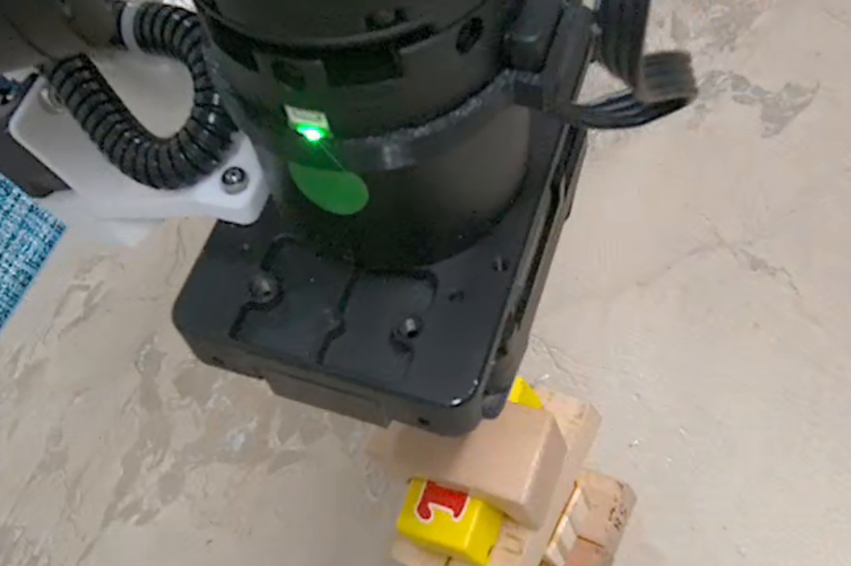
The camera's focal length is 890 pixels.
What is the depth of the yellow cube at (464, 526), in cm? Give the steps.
Actual size ≈ 3.3 cm
Edges: (405, 506), (498, 538)
Apparent size = √((498 - 405)² + (538 - 506)²) = 98 px
Depth = focal length × actual size / apparent size = 890 × 3.3 / 98 = 30.0 cm
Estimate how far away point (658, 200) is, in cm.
41.7
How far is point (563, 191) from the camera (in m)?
0.20
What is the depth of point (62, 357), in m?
0.55
